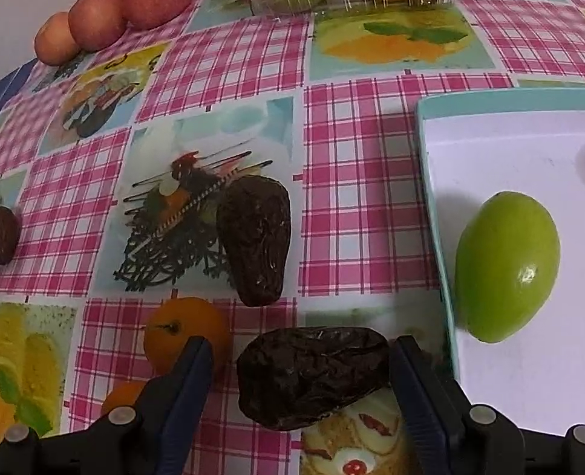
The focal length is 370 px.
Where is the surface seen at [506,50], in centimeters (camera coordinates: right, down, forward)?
(13.5, -12.0, 18.5)

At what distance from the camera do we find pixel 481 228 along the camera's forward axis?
0.112 m

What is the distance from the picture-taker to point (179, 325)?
0.133 meters

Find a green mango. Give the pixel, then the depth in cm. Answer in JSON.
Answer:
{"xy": [507, 266], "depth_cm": 10.3}

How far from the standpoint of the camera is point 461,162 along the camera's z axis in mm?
158

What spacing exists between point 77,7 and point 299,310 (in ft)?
1.325

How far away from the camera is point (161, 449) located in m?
0.062

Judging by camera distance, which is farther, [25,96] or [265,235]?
[25,96]

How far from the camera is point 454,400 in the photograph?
0.076 metres

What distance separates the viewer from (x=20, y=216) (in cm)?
24.2

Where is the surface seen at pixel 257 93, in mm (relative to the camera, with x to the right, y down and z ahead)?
(-22, -89, 216)

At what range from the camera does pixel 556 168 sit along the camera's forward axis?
0.472ft

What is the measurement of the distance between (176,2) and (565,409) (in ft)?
1.407

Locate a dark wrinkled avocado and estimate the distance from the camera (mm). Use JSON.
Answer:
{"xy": [315, 378], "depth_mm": 110}

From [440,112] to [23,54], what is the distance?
2.032 ft

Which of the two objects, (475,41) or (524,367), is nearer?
(524,367)

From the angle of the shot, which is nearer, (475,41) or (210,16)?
(475,41)

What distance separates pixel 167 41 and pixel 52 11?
278 millimetres

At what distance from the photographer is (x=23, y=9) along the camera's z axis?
0.359m
